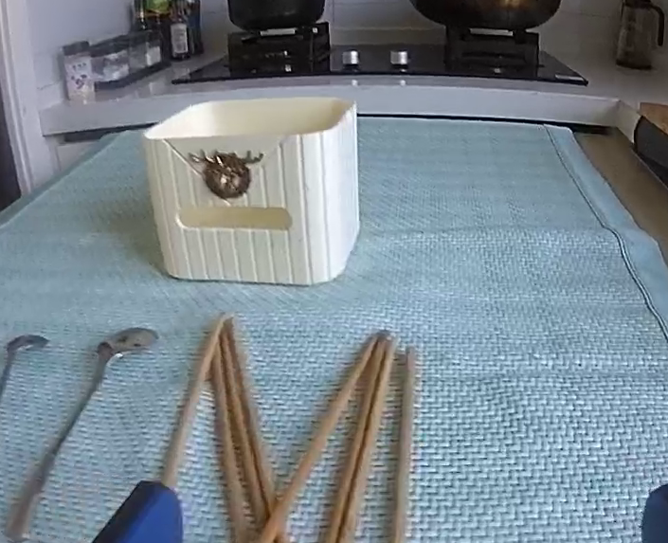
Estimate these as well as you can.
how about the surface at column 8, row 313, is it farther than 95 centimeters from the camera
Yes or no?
No
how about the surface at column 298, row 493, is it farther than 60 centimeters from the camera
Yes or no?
No
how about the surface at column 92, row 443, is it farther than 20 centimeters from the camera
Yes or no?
Yes
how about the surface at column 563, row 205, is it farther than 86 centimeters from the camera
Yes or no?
No
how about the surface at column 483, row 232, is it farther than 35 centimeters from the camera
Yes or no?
Yes
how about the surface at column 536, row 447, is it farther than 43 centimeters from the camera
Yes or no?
No
